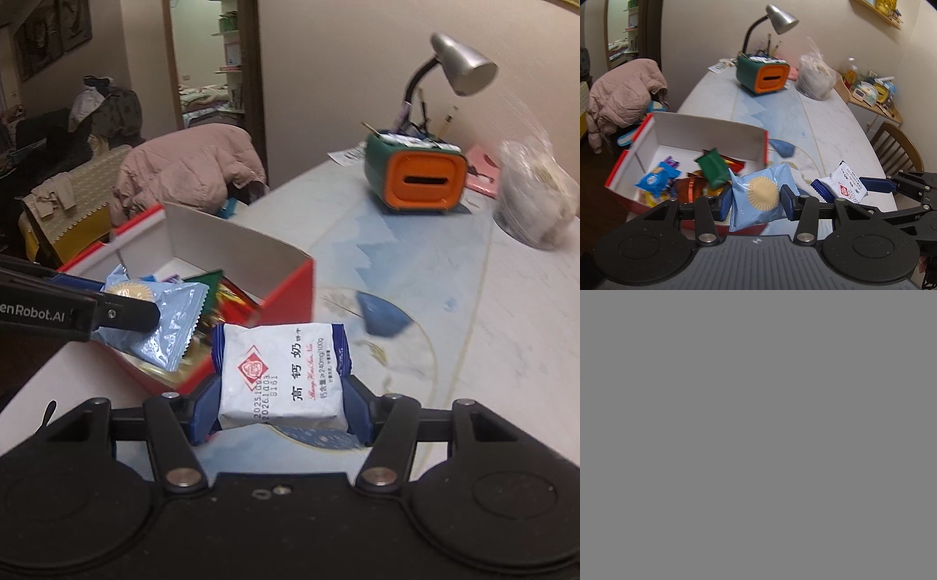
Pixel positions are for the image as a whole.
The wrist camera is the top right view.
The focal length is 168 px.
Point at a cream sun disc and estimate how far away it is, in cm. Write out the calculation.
Location: (761, 196)
Endpoints: (746, 194), (778, 192)
Size in the image = √((778 - 746)² + (194 - 192)²) = 32 px
Real size ≈ 2.8 cm
Depth = focal length × real size / size in the image = 168 × 2.8 / 32 = 14.7 cm
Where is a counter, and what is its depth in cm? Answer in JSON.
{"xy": [825, 125], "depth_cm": 63.3}
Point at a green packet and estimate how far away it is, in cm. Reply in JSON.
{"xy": [714, 169], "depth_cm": 29.8}
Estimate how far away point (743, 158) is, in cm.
42.6
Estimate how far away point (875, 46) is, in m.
0.827
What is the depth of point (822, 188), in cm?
18.1
